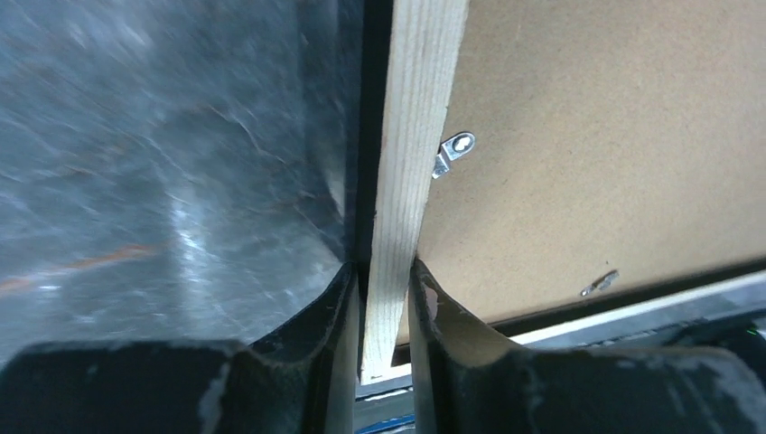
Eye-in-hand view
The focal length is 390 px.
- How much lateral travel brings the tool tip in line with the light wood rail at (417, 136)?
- 0.9cm right
